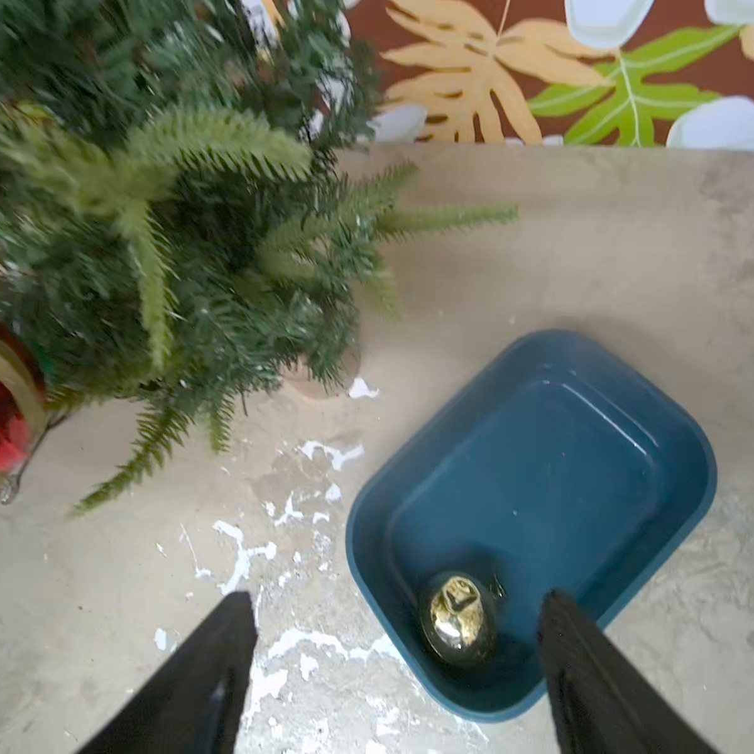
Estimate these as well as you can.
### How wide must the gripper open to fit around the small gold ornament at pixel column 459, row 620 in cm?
5.2

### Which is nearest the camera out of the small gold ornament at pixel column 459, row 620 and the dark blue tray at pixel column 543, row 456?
small gold ornament

